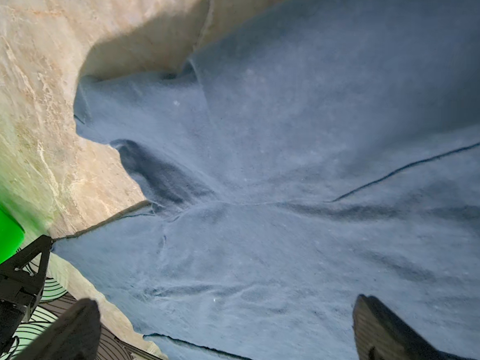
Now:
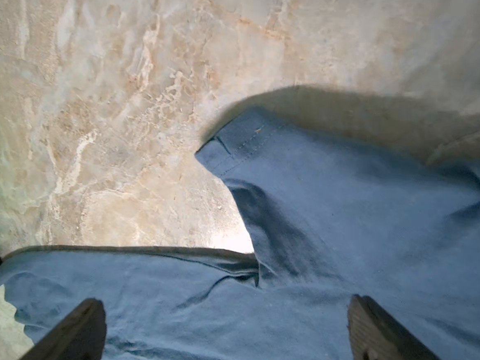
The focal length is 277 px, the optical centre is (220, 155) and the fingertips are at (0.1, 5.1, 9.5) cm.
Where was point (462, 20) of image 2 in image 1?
out of view
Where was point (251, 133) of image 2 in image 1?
[83, 101]
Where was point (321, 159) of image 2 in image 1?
[112, 102]
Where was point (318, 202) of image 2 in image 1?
[151, 137]
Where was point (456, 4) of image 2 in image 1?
out of view
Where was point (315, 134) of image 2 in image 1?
[101, 84]
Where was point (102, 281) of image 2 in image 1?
[114, 249]
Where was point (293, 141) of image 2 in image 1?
[94, 96]
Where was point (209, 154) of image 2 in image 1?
[79, 129]
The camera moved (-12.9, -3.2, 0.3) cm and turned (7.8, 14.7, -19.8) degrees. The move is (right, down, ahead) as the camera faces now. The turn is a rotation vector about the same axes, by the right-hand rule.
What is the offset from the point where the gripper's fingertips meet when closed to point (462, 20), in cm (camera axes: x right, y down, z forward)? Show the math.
Match in image 1: out of view, so can't triangulate
Depth by eye: about 10.8 cm
Right of the camera: about 9.5 cm
Down from the camera: about -4.9 cm
Offset = (right, down, depth) - fingertips = (9.5, -4.9, 10.8) - (0.1, 5.1, 9.5) = (9.4, -10.0, 1.3) cm
If I closed now, would that point be between the fingertips? no
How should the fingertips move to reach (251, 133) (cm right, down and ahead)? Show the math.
Match in image 1: (83, 101)
Lens distortion: small
Corrected for the turn = (83, 101) rotated by (-7.8, -14.7, 19.8) degrees = (13, 71)
Disparity in x = 13 - 251 = -238 px
Pixels from centre = 13 - 220 = -207 px
Depth = (focal length * move right - pixels from centre * move ahead) / disparity = (277 * (-12.9) - (-207) * 0.3) / (-238) = (-3573.3 - (-62.1)) / (-238) = -3511.2 / (-238) = 14.8 cm
Right of the camera = (x - centre x) * depth / focal length = (251 - 220) * 14.8 / 277 = 1.7 cm
Down from the camera = (y - centre y) * depth / focal length = (133 - 155) * 14.8 / 277 = -1.2 cm
Offset = (right, down, depth) - fingertips = (1.7, -1.2, 14.8) - (0.1, 5.1, 9.5) = (1.6, -6.3, 5.3) cm
If I closed now, would that point be between the fingertips? no
